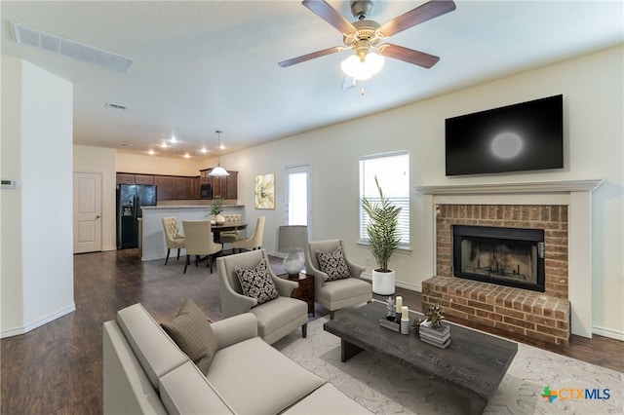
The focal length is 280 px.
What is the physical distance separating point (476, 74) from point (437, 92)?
0.57 m

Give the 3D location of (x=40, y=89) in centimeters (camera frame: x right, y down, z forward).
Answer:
(-307, -134, 315)

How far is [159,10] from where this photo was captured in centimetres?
214

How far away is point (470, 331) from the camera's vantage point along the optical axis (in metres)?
2.26

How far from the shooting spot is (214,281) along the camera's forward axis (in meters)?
4.80

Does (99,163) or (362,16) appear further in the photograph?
(99,163)

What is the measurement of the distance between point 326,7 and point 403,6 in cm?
89

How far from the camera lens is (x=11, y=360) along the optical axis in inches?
95.6

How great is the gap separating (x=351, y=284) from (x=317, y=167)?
3010 mm

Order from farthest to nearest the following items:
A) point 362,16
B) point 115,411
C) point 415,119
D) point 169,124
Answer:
point 169,124, point 415,119, point 362,16, point 115,411

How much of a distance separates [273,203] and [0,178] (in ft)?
15.3

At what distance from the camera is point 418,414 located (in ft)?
6.00

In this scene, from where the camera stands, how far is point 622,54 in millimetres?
2717

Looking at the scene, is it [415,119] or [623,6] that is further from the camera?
[415,119]

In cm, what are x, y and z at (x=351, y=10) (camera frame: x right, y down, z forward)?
(30, -151, 213)

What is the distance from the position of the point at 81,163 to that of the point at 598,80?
32.4 feet

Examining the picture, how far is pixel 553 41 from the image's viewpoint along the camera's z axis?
2.59m

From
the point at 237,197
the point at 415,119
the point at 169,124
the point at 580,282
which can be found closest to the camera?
the point at 580,282

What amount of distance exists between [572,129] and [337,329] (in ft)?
10.7

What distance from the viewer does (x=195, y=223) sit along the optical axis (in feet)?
17.3

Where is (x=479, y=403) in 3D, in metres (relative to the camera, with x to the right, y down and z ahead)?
(1.01, 1.18, 1.68)

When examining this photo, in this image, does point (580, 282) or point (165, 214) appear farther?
point (165, 214)

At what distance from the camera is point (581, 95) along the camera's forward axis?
2.93m
